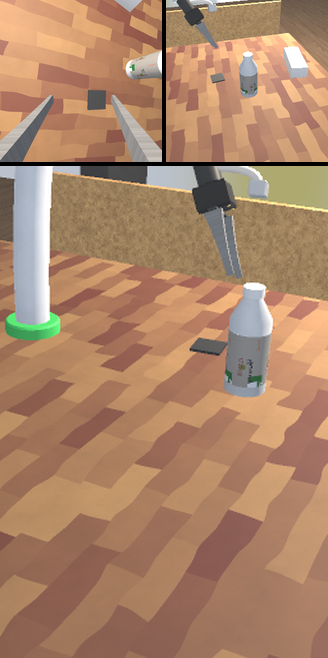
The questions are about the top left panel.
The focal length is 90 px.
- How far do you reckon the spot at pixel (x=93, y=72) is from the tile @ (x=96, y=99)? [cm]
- 7.1 cm
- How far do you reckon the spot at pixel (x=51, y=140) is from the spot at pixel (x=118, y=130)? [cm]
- 17.6 cm
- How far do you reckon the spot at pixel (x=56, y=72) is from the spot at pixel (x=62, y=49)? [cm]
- 5.6 cm
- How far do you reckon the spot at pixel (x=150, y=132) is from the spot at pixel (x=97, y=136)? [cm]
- 18.8 cm
